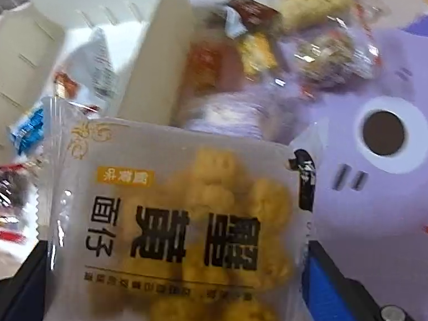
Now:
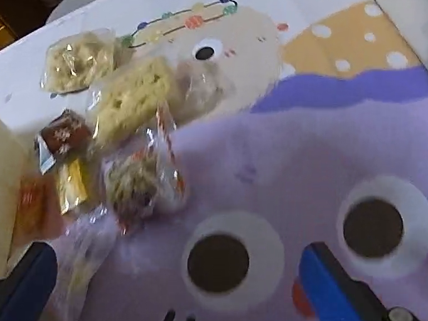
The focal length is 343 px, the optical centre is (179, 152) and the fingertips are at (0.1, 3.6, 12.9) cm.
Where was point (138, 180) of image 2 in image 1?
[337, 54]
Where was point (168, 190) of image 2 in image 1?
[365, 65]
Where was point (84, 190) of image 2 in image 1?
[272, 57]
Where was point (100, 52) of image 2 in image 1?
out of view
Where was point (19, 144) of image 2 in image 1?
[192, 15]
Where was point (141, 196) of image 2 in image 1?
[337, 67]
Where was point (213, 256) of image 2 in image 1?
[379, 127]
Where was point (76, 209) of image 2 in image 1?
[265, 71]
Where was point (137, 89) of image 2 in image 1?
out of view
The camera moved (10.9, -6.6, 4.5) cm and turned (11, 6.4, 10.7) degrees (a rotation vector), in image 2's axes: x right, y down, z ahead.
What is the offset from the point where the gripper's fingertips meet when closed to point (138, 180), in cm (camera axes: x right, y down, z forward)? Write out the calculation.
Same point in image 1: (337, 54)
Lens distortion: too large to triangulate
Estimated depth: about 22.5 cm
Right of the camera = (x - centre x) * depth / focal length = (138 - 179) * 22.5 / 343 = -2.7 cm
Down from the camera = (y - centre y) * depth / focal length = (180 - 152) * 22.5 / 343 = 1.8 cm
From the fingertips = (right, down, depth) - fingertips = (-2.7, 1.8, 22.5) - (0.1, 3.6, 12.9) = (-2.8, -1.8, 9.6) cm
Is that point where the fingertips would close? no
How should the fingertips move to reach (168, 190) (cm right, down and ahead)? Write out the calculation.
Same point in image 1: (365, 65)
Lens distortion: too large to triangulate
Estimated depth: about 22.1 cm
Right of the camera = (x - centre x) * depth / focal length = (168 - 179) * 22.1 / 343 = -0.7 cm
Down from the camera = (y - centre y) * depth / focal length = (190 - 152) * 22.1 / 343 = 2.4 cm
From the fingertips = (right, down, depth) - fingertips = (-0.7, 2.4, 22.1) - (0.1, 3.6, 12.9) = (-0.8, -1.2, 9.2) cm
Is that point where the fingertips would close? no
